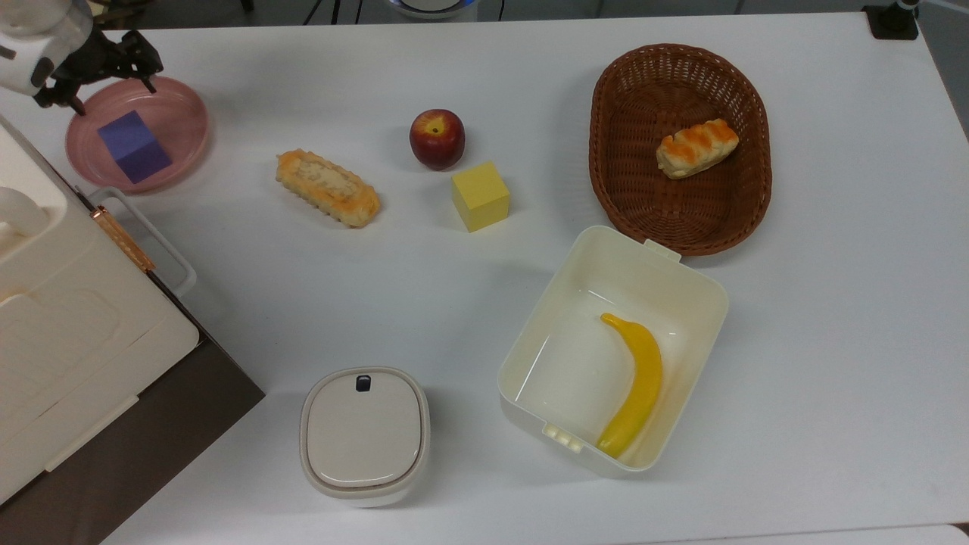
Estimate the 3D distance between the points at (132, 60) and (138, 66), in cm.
1.0
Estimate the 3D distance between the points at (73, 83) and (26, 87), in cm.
12.2
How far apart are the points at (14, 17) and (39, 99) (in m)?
0.190
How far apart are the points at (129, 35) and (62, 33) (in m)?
0.122
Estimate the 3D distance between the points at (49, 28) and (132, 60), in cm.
17.4
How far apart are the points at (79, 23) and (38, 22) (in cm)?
4.7
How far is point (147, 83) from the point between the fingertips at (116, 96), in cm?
5.4
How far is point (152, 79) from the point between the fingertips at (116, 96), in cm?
5.8
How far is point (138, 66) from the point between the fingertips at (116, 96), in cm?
6.8
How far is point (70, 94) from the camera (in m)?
0.819
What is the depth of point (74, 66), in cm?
74.5
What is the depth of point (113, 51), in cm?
79.1
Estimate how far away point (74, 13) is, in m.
0.688
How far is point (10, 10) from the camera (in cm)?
63.2
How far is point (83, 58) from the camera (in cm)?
74.2
